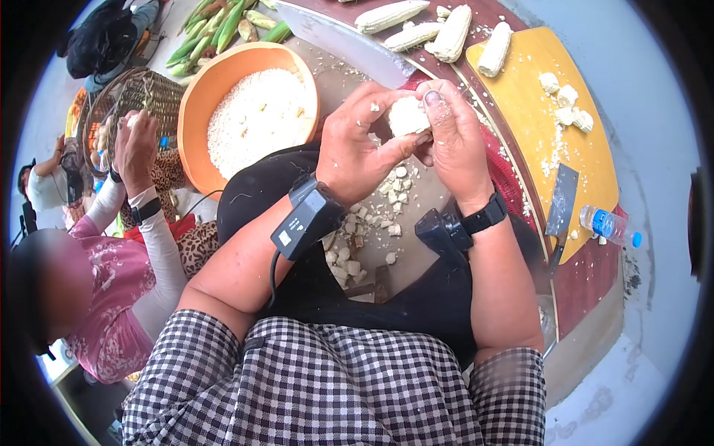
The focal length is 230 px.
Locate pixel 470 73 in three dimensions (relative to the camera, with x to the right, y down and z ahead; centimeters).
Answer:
(25.2, -33.3, 37.5)

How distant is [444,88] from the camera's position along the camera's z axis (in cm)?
17.6

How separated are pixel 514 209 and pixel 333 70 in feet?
2.35

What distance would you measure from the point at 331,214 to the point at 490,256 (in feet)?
0.56

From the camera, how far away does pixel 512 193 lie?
1.470ft

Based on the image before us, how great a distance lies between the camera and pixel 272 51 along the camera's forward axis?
58.4 centimetres

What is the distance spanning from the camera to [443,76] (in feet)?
1.27

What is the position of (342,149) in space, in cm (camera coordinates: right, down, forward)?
(-1.2, -6.2, 18.1)

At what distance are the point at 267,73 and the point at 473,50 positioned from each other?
651 mm

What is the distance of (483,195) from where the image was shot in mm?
194

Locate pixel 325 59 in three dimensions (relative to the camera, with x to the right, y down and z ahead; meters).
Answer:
(-0.114, -0.592, 0.652)

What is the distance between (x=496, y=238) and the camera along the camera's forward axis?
200 mm

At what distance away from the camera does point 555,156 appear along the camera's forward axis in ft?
1.25

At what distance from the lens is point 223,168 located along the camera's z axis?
68.5 cm

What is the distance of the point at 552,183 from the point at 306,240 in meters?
0.57

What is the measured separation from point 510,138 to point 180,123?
0.97 meters

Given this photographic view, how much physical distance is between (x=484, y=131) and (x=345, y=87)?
47.9cm

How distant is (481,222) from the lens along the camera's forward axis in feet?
0.67

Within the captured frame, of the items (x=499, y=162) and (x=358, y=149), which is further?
(x=499, y=162)

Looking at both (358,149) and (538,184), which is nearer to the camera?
(358,149)
